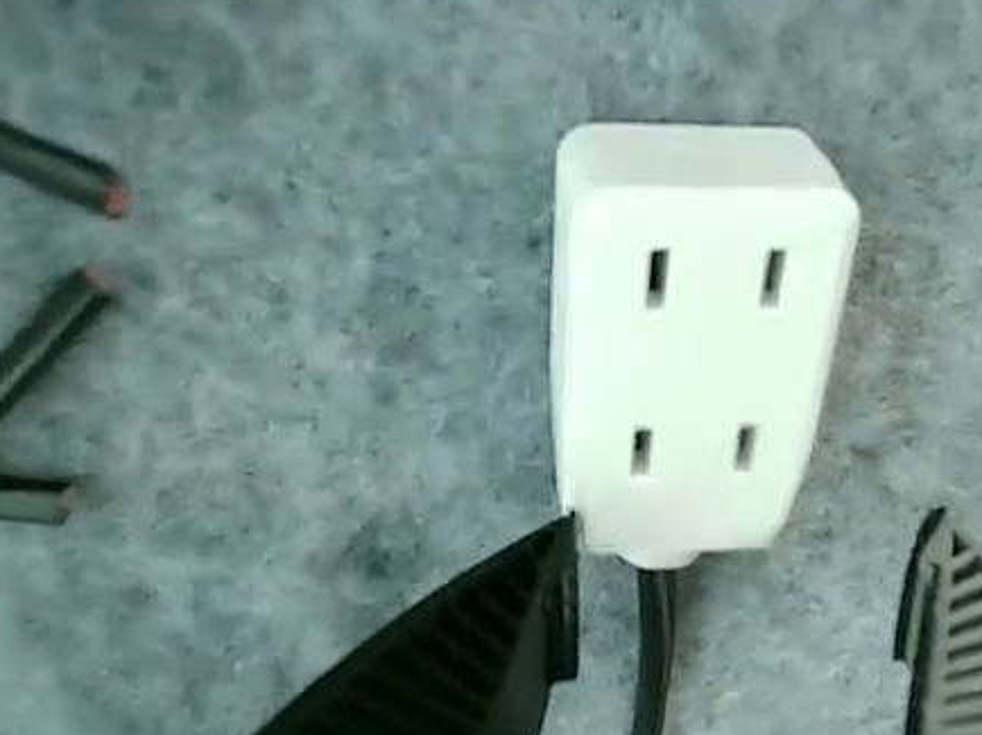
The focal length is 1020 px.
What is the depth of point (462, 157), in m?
0.115
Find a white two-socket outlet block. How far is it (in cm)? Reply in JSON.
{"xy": [702, 238], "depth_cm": 10.2}
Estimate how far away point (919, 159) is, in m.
0.122
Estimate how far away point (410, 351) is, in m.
0.126
